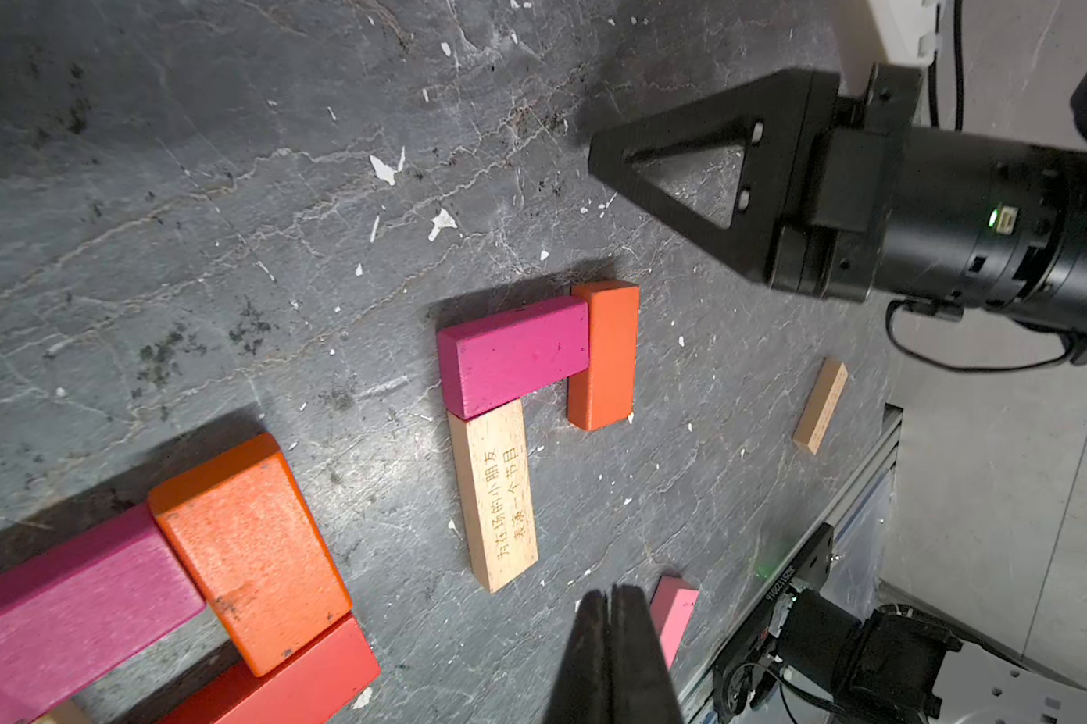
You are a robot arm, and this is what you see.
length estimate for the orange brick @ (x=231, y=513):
6.0 cm.
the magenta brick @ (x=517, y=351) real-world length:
6.0 cm.
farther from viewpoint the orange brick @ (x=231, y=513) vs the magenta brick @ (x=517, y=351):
The magenta brick.
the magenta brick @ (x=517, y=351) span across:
3.1 cm.
